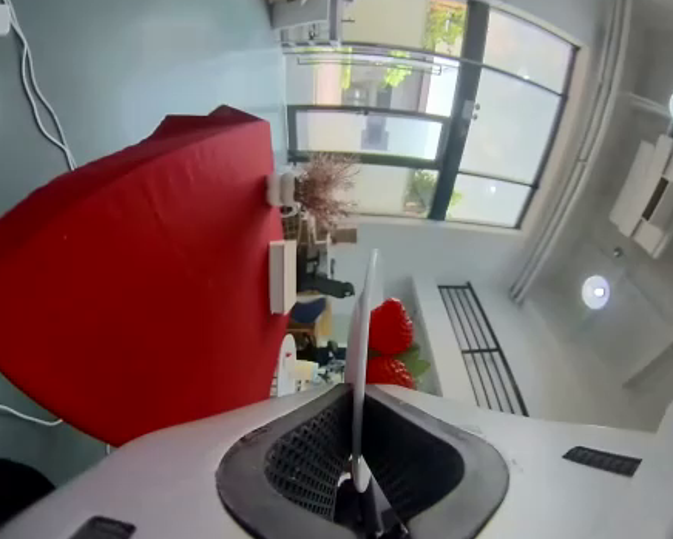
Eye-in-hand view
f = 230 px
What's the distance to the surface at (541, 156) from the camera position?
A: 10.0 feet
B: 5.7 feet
A
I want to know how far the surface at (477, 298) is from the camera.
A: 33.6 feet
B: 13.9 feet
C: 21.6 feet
B
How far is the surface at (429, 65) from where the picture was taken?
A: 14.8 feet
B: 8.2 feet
B
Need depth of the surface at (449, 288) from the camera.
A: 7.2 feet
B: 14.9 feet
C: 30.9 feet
B
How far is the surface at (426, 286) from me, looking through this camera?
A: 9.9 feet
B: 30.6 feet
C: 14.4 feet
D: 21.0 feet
C
